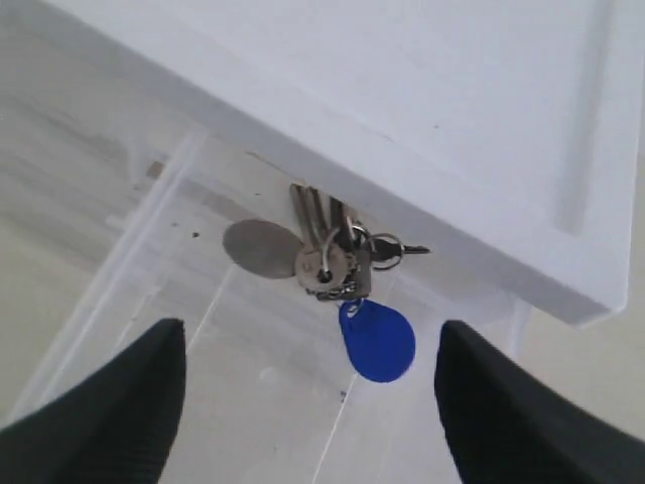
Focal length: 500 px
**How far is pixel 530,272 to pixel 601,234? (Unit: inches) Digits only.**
1.4

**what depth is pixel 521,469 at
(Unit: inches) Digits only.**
3.0

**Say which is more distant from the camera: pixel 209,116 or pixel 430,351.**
pixel 430,351

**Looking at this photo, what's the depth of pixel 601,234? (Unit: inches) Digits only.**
7.0

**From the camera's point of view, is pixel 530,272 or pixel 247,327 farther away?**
pixel 247,327

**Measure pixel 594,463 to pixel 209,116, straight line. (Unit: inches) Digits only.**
5.6

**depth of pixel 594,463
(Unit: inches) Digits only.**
2.6

